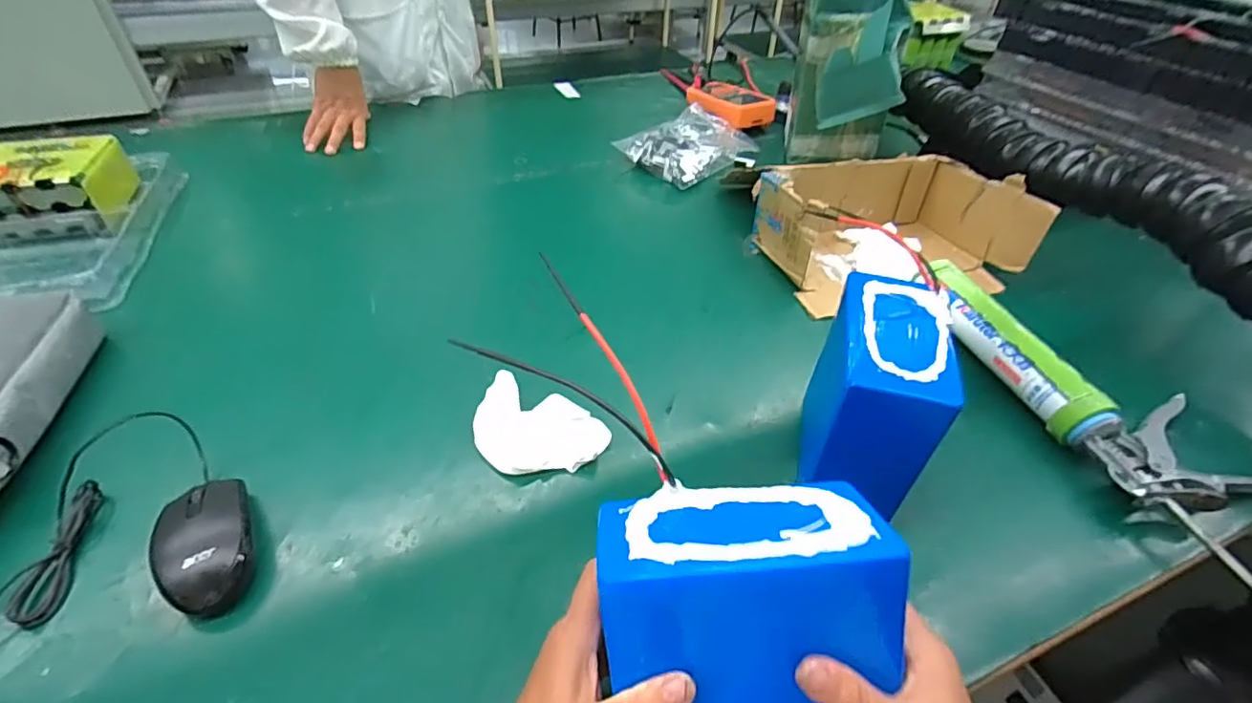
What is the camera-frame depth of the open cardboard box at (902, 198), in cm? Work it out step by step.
Edges: (753, 235), (1058, 215)
True size across the line of sight ≈ 38.2 cm
Size in the image = √((1058 - 753)² + (235 - 215)²) = 306 px
Focal length ≈ 570 px
Depth = focal length · true size / size in the image = 570 · 38.2 / 306 = 71.2 cm
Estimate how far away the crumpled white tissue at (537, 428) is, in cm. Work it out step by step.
Edges: (486, 388), (607, 448)
True size across the line of sight ≈ 12.0 cm
Size in the image = √((607 - 486)² + (448 - 388)²) = 135 px
Depth = focal length · true size / size in the image = 570 · 12.0 / 135 = 50.7 cm
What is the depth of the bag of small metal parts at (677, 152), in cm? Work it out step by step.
Edges: (612, 144), (758, 149)
True size across the line of sight ≈ 24.4 cm
Size in the image = √((758 - 612)² + (149 - 144)²) = 146 px
Depth = focal length · true size / size in the image = 570 · 24.4 / 146 = 95.3 cm
